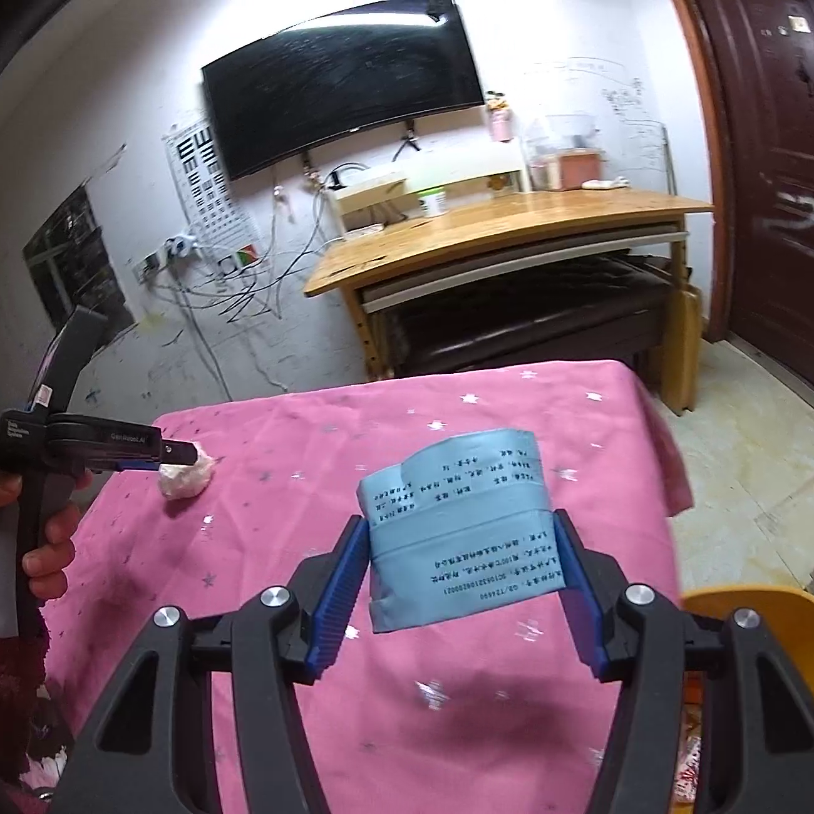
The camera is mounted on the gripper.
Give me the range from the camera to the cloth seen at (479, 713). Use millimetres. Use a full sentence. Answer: The cloth seen at (479, 713) is at a depth of 121 millimetres.
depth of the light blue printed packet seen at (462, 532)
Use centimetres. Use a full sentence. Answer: The light blue printed packet seen at (462, 532) sits 9.6 centimetres from the camera.
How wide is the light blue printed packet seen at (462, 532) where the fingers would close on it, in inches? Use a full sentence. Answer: A gripper closing on the light blue printed packet seen at (462, 532) needs an opening of about 2.0 inches.
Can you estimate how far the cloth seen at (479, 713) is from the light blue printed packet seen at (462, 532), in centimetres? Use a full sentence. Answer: A straight line from the light blue printed packet seen at (462, 532) to the cloth seen at (479, 713) would be 9.0 centimetres long.
